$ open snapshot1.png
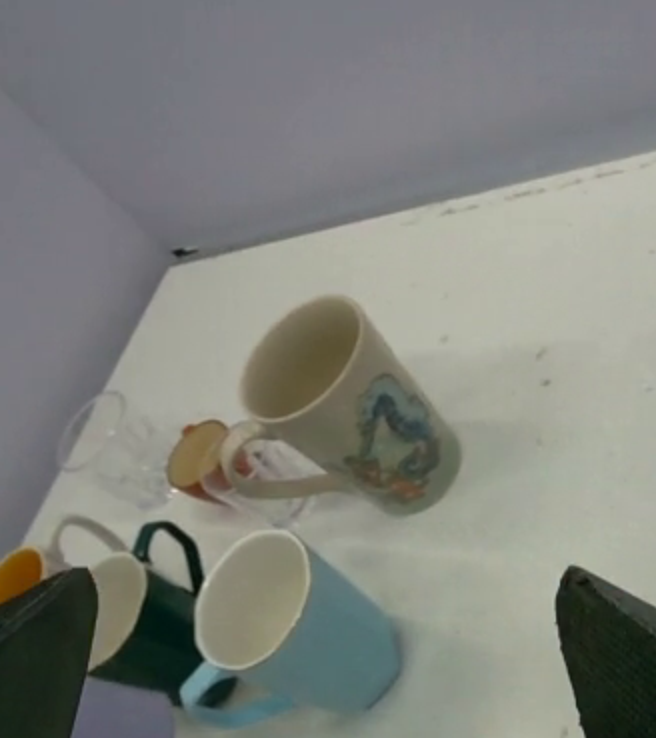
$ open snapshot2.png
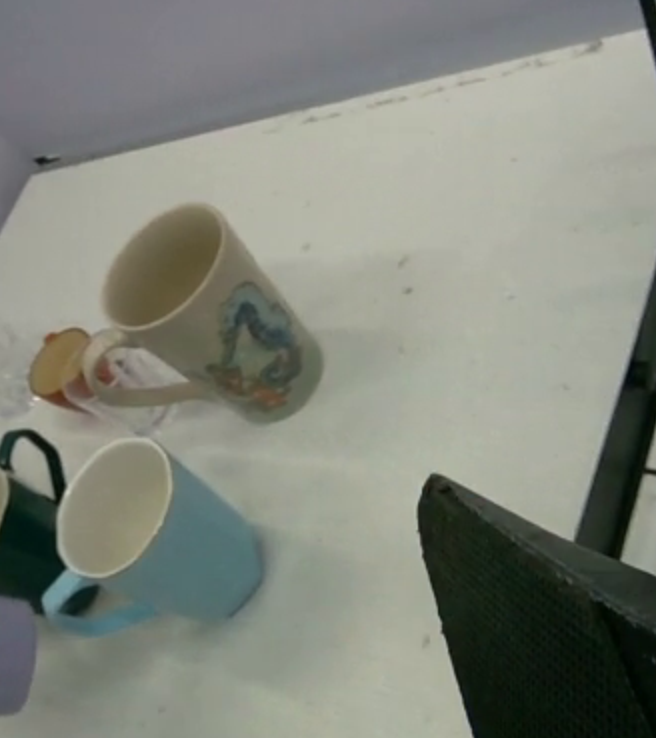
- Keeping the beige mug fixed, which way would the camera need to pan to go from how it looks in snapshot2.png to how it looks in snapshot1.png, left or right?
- left
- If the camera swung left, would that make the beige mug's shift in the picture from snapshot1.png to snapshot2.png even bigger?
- no
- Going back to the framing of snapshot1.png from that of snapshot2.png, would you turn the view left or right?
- left
